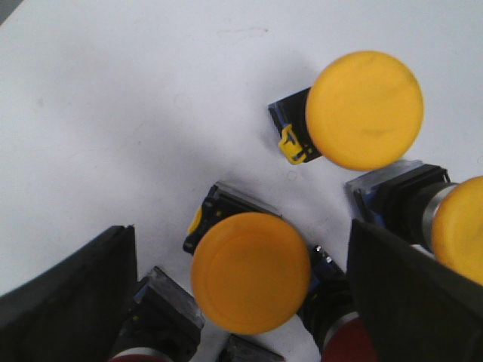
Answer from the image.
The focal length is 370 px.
Quick one: depth of the yellow button @ column 364, row 101? I need it in centimeters. That's 11.7 centimeters.
To pick up the yellow button @ column 364, row 101, how wide is it across? I need it in centimeters. 3.7 centimeters wide.
